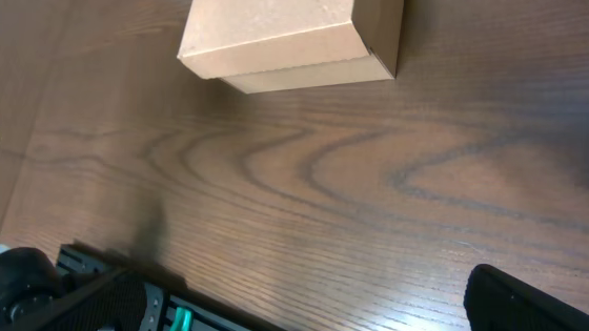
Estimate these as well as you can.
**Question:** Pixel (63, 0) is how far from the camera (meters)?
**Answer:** 0.881

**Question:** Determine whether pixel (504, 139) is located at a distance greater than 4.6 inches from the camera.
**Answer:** yes

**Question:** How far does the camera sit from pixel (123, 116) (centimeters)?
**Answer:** 59.4

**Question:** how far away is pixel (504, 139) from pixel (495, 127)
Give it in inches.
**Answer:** 0.5

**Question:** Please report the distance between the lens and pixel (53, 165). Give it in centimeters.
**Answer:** 71.2

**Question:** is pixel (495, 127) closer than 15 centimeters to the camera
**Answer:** no

